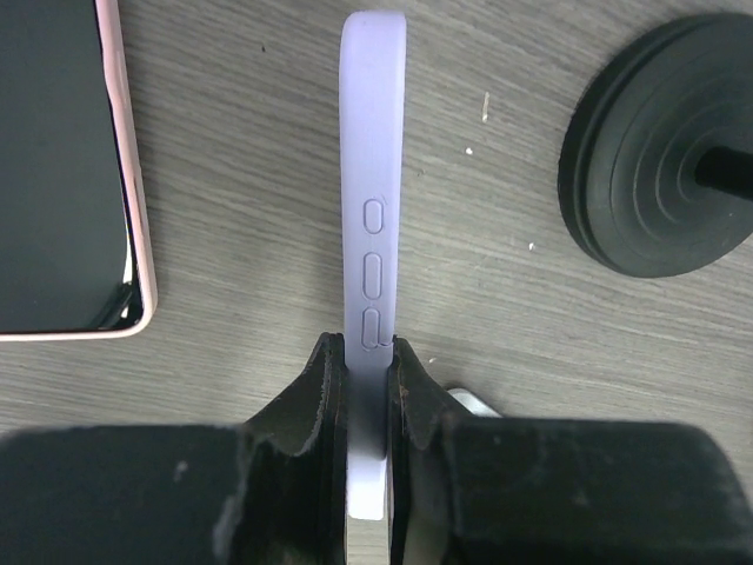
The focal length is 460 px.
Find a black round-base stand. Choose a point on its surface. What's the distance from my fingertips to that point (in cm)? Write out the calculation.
Where the fingertips would meet: pixel (367, 341), depth ≈ 14.9 cm
Black round-base stand: pixel (657, 155), depth ≈ 18.6 cm
Forward = object depth − fingertip depth = 18.6 − 14.9 = 3.7 cm
Right of the fingertips ≈ 11.7 cm
Down from the fingertips ≈ -7.1 cm
Total distance = √(forward² + right² + down²) = √(3.7² + 11.7² + (-7.1)²) = 14.2 cm
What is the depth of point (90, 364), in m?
0.19
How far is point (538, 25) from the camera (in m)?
0.17
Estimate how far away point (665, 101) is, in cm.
17.8
